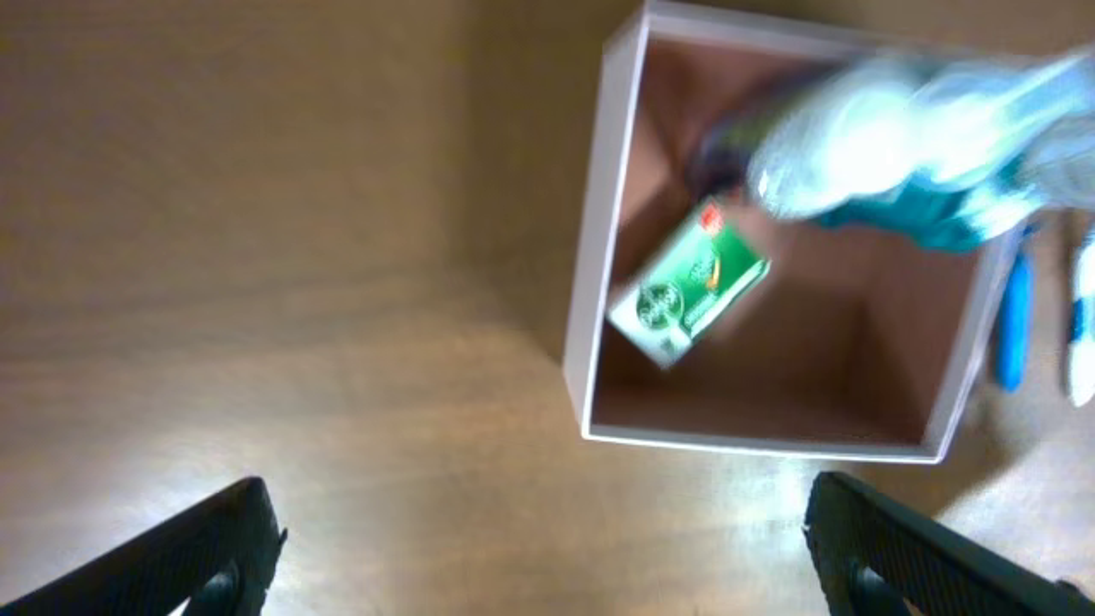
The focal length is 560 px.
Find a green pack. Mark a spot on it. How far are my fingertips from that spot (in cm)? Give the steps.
Where the fingertips would meet: pixel (545, 506), depth ≈ 9.5 cm
Green pack: pixel (702, 272), depth ≈ 31.8 cm
Forward = object depth - fingertip depth = 31.8 - 9.5 = 22.3 cm
Right of the fingertips ≈ 8.7 cm
Down from the fingertips ≈ -5.5 cm
Straight-line distance = sqrt(forward^2 + right^2 + down^2) = sqrt(22.3^2 + 8.7^2 + (-5.5)^2) = 24.6 cm
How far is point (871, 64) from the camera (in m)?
0.218
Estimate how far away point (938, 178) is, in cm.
18.3
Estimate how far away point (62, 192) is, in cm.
31.1
